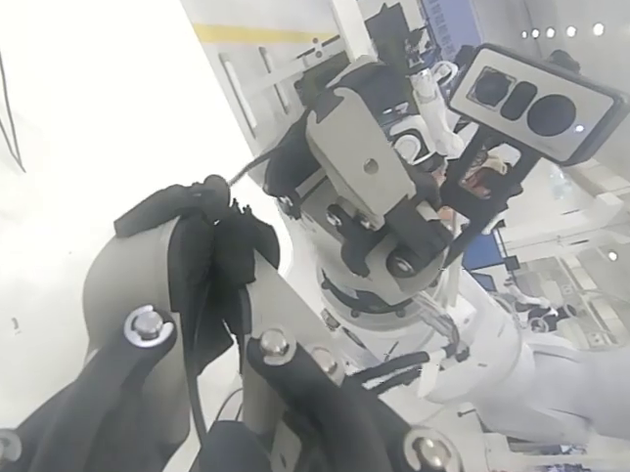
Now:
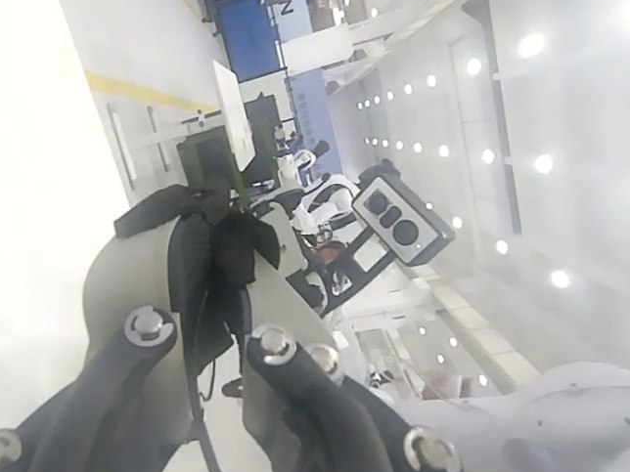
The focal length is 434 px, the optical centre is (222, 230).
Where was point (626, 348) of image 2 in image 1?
out of view
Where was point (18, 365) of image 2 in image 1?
hidden
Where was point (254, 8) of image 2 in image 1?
out of view
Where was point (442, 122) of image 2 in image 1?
out of view
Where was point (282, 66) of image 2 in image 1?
out of view
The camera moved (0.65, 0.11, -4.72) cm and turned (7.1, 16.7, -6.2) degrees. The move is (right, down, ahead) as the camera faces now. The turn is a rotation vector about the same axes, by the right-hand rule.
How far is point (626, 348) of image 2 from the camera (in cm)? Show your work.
Match in image 1: out of view, so can't triangulate
Depth by eye ~ 447.3 cm
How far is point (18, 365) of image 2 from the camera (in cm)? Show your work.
Match in image 1: hidden, so can't triangulate
Depth by eye ~ 42.8 cm
